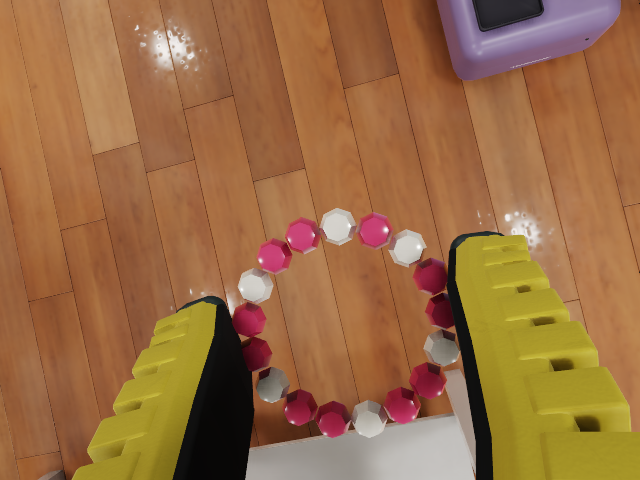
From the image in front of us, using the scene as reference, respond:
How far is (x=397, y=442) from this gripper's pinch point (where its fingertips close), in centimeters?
98.7

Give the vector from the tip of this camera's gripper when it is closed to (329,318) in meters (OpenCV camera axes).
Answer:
(0.017, 0.176, 1.089)

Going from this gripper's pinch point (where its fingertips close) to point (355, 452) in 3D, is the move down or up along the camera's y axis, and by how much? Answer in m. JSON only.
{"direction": "down", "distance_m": 0.432}

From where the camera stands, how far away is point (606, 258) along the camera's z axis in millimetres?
1130

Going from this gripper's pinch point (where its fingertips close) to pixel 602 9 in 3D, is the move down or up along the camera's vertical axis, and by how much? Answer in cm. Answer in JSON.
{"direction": "up", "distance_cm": 47.2}

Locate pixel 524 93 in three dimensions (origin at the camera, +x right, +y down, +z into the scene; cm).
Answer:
(48.7, -34.9, 115.6)

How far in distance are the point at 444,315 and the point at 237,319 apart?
59 mm

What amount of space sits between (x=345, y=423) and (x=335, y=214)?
0.061 metres

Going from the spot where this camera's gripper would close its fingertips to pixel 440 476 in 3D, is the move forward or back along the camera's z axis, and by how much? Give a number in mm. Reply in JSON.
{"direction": "forward", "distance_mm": 873}

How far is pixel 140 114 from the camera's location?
4.274 ft

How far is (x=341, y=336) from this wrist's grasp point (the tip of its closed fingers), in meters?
1.108

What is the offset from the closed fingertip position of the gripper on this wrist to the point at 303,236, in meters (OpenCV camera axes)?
(-0.012, -0.023, -0.001)

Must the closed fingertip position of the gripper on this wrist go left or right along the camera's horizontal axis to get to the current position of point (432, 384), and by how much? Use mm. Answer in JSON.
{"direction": "right", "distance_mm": 25}

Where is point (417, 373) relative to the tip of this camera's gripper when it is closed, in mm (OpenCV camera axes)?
(21, 16, 0)

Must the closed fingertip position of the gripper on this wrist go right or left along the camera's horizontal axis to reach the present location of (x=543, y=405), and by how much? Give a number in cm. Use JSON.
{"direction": "right", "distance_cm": 2.5}

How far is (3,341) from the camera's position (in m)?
1.366

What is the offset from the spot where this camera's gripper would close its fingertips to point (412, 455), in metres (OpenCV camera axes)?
(0.188, 0.431, 0.882)

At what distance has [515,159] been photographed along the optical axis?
3.804 feet

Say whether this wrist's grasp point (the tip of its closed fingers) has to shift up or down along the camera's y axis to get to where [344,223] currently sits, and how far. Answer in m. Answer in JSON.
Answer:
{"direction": "up", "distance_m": 0.027}

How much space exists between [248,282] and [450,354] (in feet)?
0.199
